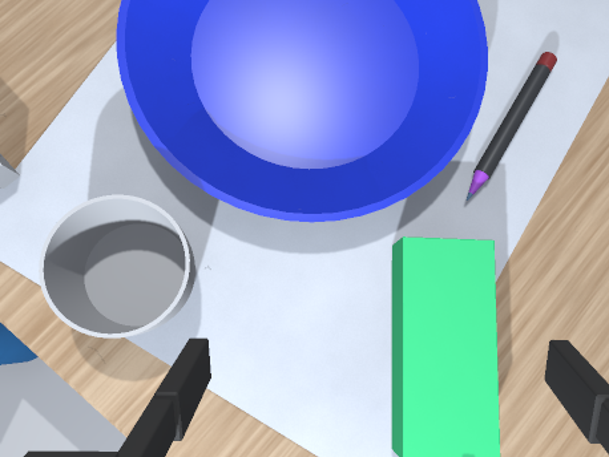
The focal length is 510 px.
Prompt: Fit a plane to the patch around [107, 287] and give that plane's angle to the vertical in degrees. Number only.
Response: 90

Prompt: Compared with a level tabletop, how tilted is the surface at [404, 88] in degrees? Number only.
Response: 0

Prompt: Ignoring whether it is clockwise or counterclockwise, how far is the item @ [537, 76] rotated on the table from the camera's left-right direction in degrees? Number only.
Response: 58

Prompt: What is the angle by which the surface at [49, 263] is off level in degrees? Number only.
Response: 87

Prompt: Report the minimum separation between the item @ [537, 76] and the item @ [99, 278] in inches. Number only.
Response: 5

